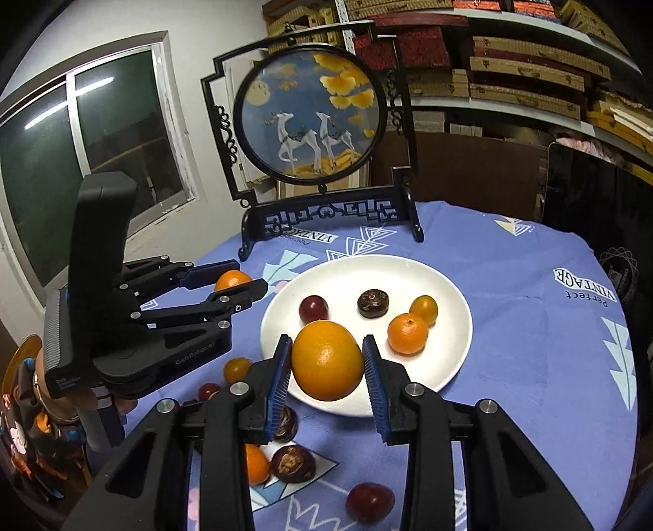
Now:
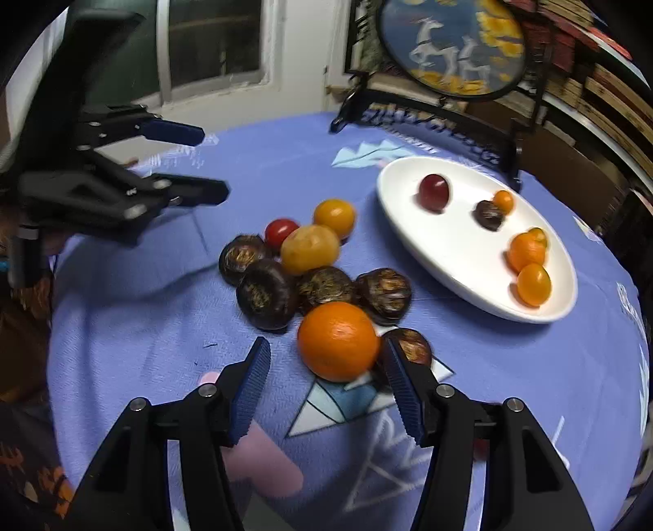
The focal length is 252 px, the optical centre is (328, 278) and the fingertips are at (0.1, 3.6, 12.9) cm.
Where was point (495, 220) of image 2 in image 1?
[376, 308]
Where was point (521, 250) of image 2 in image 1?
[397, 335]
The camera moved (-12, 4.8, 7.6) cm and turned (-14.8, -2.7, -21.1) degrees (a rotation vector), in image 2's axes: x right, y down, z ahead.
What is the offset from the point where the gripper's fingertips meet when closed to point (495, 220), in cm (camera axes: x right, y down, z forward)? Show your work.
In image 1: (376, 308)
Lens distortion: too large to triangulate
Depth ≈ 23.9 cm
Right of the camera ≈ 19.3 cm
Down from the camera ≈ -6.7 cm
From the fingertips = (right, down, depth) - fingertips = (19.3, -6.7, 23.9) - (0.1, 3.6, 12.9) = (19.2, -10.3, 11.0) cm
Between the fingers? no
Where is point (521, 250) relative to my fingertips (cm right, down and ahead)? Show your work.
In image 1: (397, 335)
Lens distortion: too large to triangulate
Depth ≈ 19.1 cm
Right of the camera ≈ 18.9 cm
Down from the camera ≈ -2.7 cm
From the fingertips = (right, down, depth) - fingertips = (18.9, -2.7, 19.1) - (0.1, 3.6, 12.9) = (18.8, -6.3, 6.2) cm
Between the fingers? no
